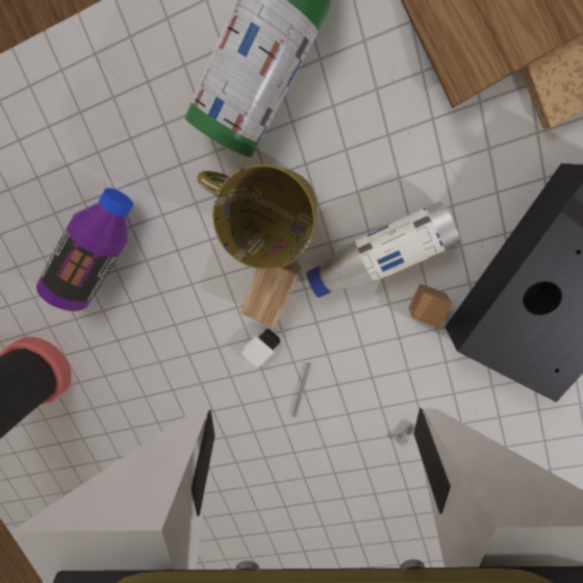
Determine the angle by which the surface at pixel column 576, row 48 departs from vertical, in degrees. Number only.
90
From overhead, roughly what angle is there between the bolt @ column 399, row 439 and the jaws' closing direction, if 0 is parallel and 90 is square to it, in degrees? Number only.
62
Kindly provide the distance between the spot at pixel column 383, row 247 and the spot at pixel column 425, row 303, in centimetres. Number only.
7
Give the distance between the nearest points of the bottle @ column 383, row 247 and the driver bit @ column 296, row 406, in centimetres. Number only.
9
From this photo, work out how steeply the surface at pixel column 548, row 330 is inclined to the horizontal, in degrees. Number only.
0
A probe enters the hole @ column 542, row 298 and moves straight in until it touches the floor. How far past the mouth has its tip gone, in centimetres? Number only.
4
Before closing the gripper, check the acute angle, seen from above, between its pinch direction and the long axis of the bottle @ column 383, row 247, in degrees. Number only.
27
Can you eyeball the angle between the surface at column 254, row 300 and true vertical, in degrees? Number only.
90
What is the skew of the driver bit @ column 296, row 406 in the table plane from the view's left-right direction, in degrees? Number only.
77
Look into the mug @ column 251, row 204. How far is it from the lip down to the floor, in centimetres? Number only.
9
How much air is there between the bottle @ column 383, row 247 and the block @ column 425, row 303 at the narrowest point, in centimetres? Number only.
3
